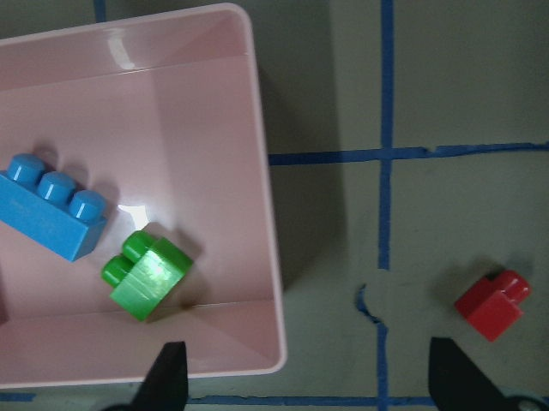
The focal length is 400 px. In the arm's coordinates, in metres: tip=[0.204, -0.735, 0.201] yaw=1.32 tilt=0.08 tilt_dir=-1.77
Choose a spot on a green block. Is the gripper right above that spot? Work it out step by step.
Green block: pixel (149, 267)
Going straight down, the gripper lands at: (307, 243)
Gap right in the image ~ -0.136 m
Gap up in the image ~ -0.015 m
Image right, in the arm's axes = (cos(yaw), sin(yaw)) = (cos(1.32), sin(1.32)) = (0.248, 0.969)
Image up, in the arm's axes = (-sin(yaw), cos(yaw)) = (-0.969, 0.248)
Move = gap right * image right + gap up * image up = -0.136 * (0.248, 0.969) + (-0.015) * (-0.969, 0.248) = (-0.019, -0.136) m
Goal = tip + move = (0.204, -0.735) + (-0.019, -0.136) = (0.185, -0.871) m
Length of the move = sqrt((-0.019)**2 + (-0.136)**2) = 0.137 m
Lined up (within 0.02 m)? 0.137 >= 0.02, so no
